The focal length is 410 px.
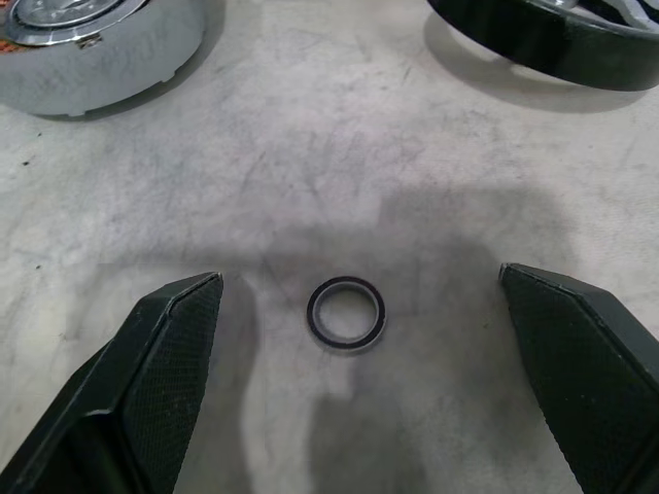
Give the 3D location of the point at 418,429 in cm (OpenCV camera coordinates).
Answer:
(2.0, 4.0, 8.8)

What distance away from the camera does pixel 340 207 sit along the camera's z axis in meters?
0.116

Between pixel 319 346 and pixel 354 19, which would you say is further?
pixel 354 19

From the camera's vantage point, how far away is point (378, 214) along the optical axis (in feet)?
0.375

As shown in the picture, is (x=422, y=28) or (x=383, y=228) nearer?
(x=383, y=228)

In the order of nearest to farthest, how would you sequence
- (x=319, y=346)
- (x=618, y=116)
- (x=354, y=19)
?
(x=319, y=346)
(x=618, y=116)
(x=354, y=19)

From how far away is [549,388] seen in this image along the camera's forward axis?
7.7 centimetres

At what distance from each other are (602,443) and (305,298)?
0.066m

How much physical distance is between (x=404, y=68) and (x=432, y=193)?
54mm

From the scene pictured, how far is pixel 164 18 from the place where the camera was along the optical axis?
13.0 cm

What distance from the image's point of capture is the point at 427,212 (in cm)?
11.4

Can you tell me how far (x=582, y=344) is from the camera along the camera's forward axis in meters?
0.069

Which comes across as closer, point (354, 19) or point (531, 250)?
point (531, 250)

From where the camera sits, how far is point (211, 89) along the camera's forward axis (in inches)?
5.65

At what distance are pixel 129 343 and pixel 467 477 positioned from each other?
0.071 metres

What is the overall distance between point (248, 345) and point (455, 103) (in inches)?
3.94

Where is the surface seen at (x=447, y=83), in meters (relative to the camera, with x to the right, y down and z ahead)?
(0.042, -0.056, 0.138)

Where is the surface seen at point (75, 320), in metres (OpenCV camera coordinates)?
(-0.064, 0.019, 0.103)

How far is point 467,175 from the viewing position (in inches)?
4.69

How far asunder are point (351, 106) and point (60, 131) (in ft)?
0.330

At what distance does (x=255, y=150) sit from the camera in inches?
5.05

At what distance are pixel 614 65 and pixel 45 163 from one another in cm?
17.1

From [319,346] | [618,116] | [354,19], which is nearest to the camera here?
[319,346]
